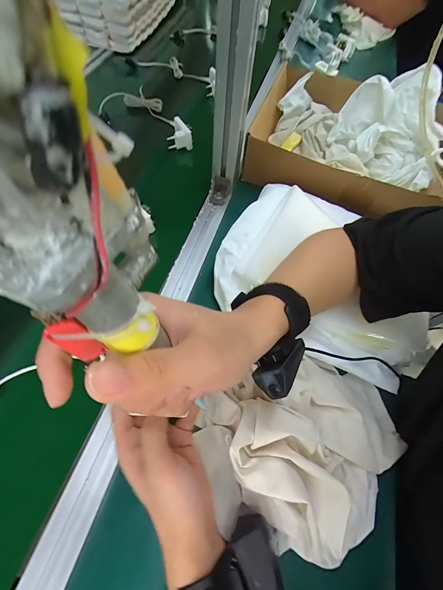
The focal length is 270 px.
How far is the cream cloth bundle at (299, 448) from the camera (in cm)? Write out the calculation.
Edge pixels: (306, 355), (306, 560)
True span ≈ 21.1 cm
Span in pixels = 560 - 355 = 205 px
Depth = focal length * true span / span in pixels = 270 * 21.1 / 205 = 27.8 cm
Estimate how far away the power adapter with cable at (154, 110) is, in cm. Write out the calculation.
Edge pixels: (100, 102), (193, 146)
True span ≈ 22.0 cm
Span in pixels = sqrt((193 - 100)^2 + (146 - 102)^2) = 103 px
Depth = focal length * true span / span in pixels = 270 * 22.0 / 103 = 57.7 cm
